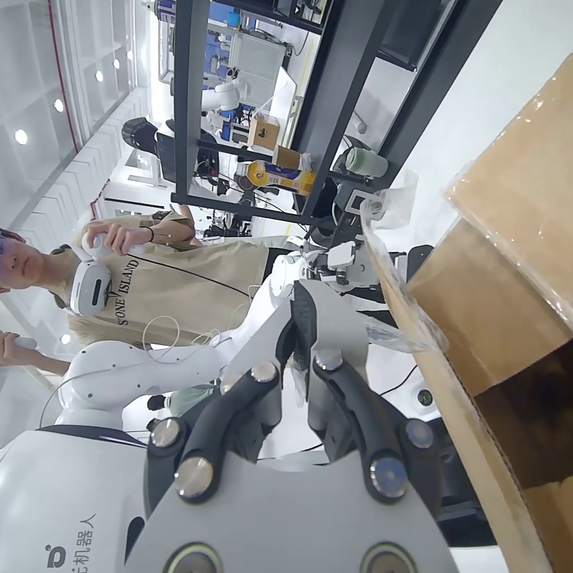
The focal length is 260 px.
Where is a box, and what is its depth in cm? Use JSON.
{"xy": [262, 134], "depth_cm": 162.1}
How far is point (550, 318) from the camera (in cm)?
15.9
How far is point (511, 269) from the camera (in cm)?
17.8
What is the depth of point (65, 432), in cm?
32.8
